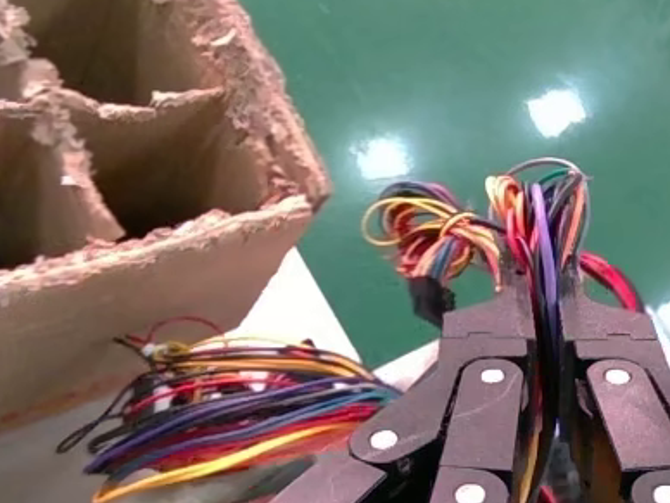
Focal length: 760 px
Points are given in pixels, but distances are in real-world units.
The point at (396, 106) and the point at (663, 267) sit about 1.042 m from each other.
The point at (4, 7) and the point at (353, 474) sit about 0.359 m from each other.
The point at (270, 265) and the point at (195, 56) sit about 0.122 m from each other.
